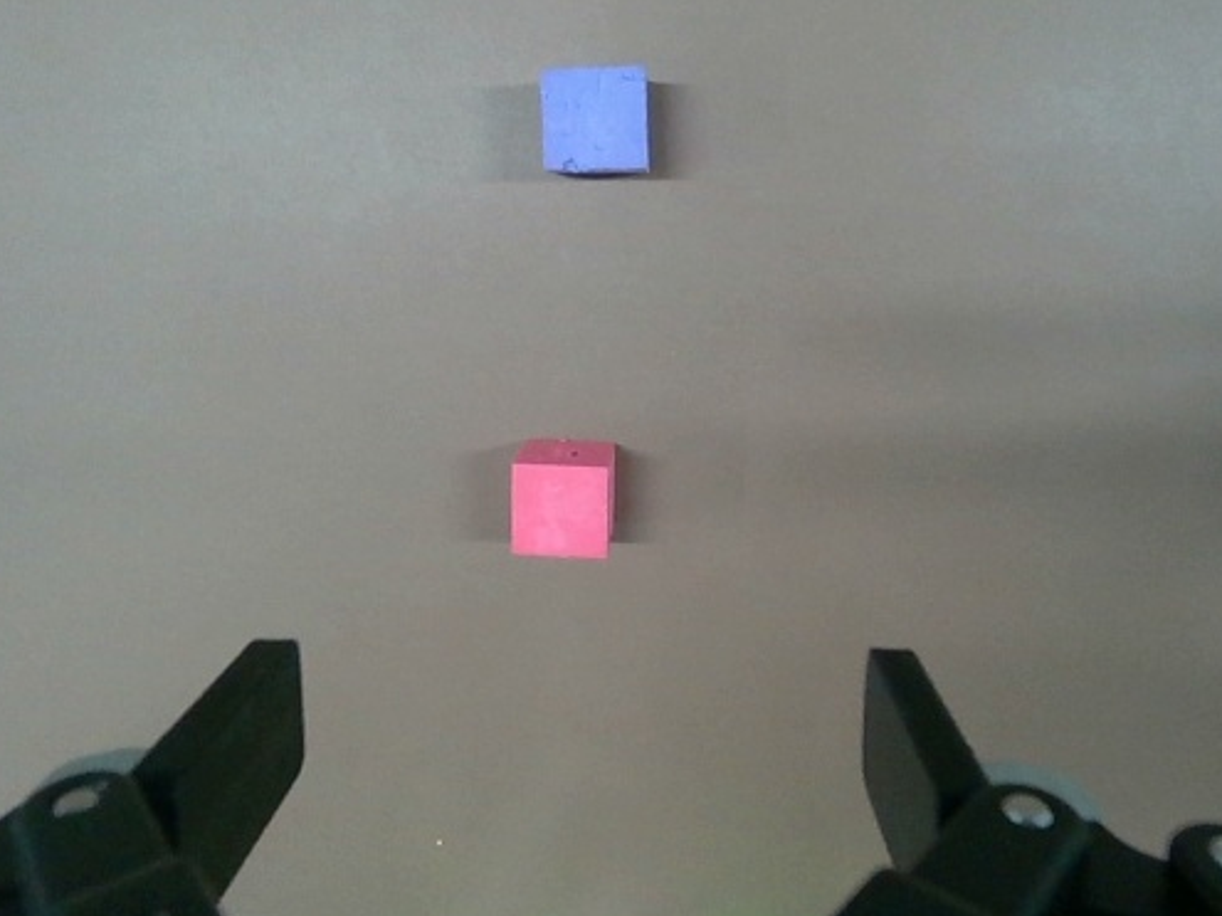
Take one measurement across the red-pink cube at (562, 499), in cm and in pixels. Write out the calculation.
True size ≈ 6.6 cm
Edge pixels: (509, 499), (615, 499)
Size in the image = 615 − 509 = 106 px
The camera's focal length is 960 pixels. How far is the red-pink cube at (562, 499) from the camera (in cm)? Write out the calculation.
Depth = focal length × true size ÷ size in the image = 960 × 6.6 ÷ 106 = 59.8 cm
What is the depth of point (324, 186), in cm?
62.7
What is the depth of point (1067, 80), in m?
0.60
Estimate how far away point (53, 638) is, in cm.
67.4
